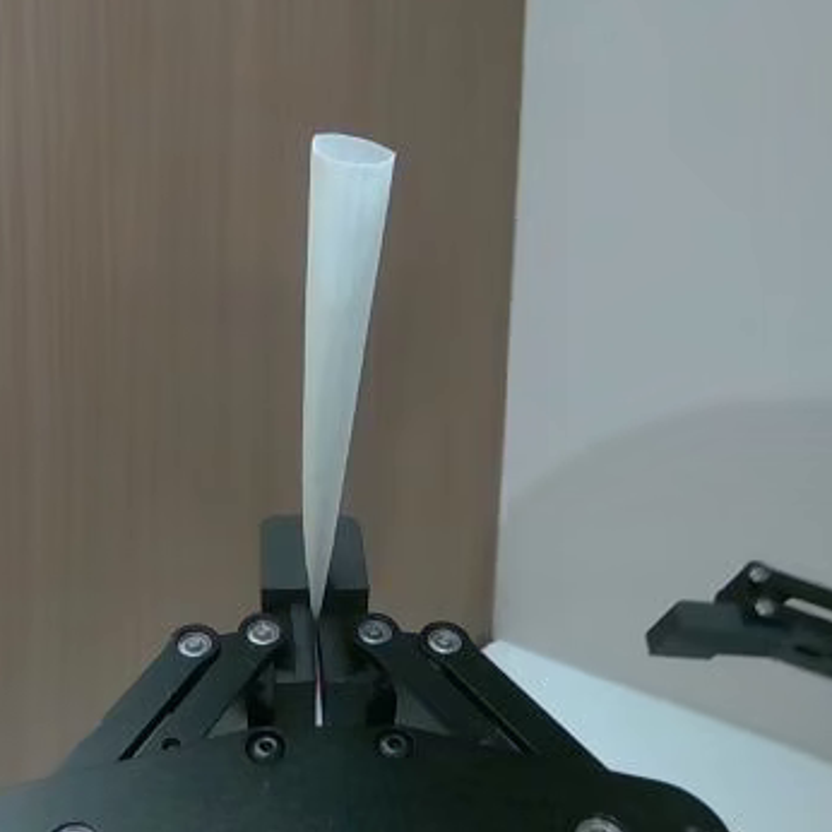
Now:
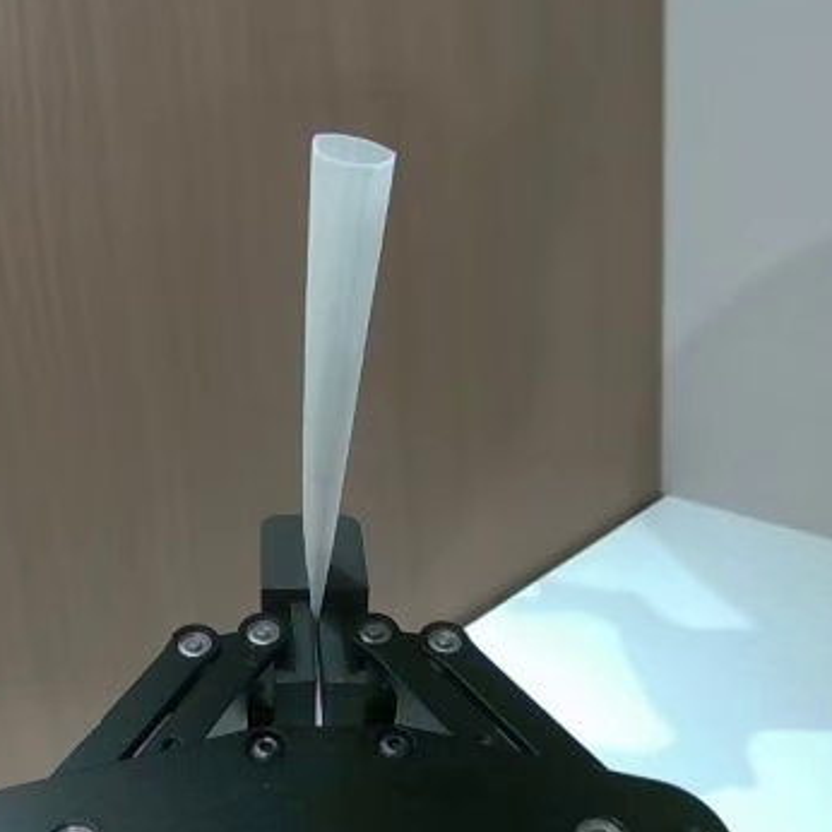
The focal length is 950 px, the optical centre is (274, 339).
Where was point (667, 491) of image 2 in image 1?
[497, 636]
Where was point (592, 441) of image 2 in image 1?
[434, 586]
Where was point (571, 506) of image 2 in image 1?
hidden
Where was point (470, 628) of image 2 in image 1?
hidden
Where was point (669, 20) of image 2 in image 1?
[520, 225]
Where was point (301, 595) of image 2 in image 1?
on the gripper
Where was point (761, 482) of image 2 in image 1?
[578, 631]
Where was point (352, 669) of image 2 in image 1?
on the gripper
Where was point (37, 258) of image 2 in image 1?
out of view
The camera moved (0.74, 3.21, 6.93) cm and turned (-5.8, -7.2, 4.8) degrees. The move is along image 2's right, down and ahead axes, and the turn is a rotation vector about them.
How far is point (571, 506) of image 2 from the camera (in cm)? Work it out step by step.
Same point in image 1: hidden, so can't triangulate
Estimated depth: about 66.3 cm
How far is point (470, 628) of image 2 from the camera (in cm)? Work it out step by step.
Same point in image 1: hidden, so can't triangulate
Estimated depth: about 58.4 cm
